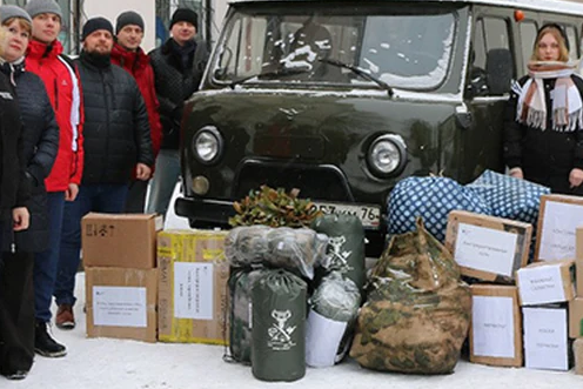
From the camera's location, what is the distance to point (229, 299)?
5.94 metres

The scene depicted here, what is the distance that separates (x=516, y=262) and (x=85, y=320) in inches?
102

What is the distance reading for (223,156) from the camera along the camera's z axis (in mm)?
6755

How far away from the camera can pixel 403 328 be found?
557 cm

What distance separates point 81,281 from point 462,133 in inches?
117

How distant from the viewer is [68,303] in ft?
22.0

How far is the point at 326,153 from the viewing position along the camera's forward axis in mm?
6466

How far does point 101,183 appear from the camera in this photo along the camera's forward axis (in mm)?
6709

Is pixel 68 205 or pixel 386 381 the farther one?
pixel 68 205

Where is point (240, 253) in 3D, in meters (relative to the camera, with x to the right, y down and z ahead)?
(-0.26, 0.29, 5.77)

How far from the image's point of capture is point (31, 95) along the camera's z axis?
558 centimetres

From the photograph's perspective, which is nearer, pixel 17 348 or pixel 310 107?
pixel 17 348

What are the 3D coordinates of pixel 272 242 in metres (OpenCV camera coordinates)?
(-0.10, 0.24, 5.66)

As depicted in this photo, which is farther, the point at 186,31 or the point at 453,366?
the point at 186,31

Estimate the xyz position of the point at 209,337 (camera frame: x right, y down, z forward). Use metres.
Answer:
(-0.44, 0.78, 6.28)

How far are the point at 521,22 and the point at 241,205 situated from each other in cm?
244

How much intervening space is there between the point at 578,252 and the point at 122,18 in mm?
3190

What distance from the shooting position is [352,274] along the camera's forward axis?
5.98m

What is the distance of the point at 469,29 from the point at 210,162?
170 cm

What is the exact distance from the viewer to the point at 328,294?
19.1 feet

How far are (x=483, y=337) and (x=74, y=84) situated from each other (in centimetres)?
253
